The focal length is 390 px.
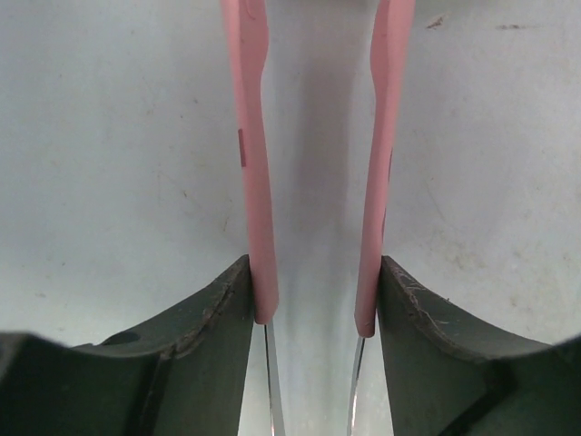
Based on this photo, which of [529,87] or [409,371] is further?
[529,87]

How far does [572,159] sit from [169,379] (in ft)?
0.558

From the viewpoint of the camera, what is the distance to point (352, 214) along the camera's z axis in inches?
6.16

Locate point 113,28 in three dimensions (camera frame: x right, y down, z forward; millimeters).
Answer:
(-68, -73, 156)

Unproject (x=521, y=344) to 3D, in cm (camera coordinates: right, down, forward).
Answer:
(4.1, 2.3, 6.6)

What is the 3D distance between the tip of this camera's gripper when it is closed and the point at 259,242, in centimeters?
2.4

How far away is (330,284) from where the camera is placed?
0.519 ft

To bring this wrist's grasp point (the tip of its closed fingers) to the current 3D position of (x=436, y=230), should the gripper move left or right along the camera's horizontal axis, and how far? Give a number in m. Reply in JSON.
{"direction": "right", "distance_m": 0.049}

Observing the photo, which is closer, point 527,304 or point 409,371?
point 409,371

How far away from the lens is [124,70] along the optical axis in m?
0.157

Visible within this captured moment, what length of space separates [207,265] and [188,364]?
0.086m

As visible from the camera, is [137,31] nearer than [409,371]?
No

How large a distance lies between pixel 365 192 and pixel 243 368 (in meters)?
0.080

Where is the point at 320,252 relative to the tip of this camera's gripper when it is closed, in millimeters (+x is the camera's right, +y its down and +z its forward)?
(2, -4, 9)

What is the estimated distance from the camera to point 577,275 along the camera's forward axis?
154mm

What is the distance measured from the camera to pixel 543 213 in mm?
154

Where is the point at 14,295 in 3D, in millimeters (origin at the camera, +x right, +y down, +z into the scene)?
(-109, 31, 163)

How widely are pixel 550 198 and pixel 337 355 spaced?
0.362 feet

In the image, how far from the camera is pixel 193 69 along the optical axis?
156 millimetres

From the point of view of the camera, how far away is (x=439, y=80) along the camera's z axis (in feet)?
0.500

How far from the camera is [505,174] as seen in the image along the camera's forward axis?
153mm

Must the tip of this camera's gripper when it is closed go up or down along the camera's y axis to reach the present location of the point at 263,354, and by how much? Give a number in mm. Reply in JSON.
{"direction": "down", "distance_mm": 38}

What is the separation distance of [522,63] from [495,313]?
10.4cm

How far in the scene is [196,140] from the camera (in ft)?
0.515

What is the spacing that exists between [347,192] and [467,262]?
0.191 ft
